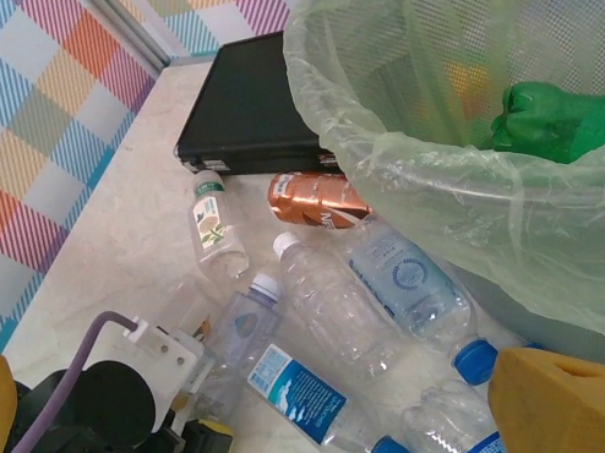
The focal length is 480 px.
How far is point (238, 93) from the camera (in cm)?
63.6
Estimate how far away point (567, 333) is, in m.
0.292
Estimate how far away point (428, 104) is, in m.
0.374
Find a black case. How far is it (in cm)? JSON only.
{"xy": [244, 127], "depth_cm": 59.1}
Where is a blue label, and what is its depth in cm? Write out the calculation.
Pixel: (295, 392)
Edges: (281, 412), (311, 372)
Size in the image = √((311 - 281)² + (412 - 372)²) = 50 px
True size ≈ 4.1 cm
Depth = focal length · true size / size in the image = 480 · 4.1 / 50 = 39.4 cm
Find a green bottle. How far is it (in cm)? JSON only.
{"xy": [557, 125], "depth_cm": 36.2}
